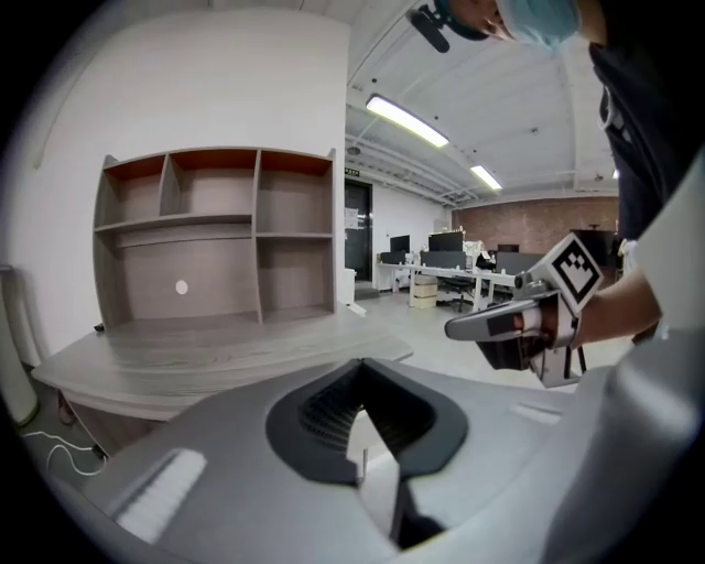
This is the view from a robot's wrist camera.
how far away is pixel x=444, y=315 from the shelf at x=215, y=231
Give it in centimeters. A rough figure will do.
292 cm.

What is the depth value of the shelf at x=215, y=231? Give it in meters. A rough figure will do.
0.46 m.

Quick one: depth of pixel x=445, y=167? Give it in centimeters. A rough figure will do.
282 cm.

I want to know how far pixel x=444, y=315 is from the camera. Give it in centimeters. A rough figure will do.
249 cm.

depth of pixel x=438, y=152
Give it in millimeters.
2361 mm.

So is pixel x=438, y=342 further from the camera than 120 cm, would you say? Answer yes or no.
Yes.

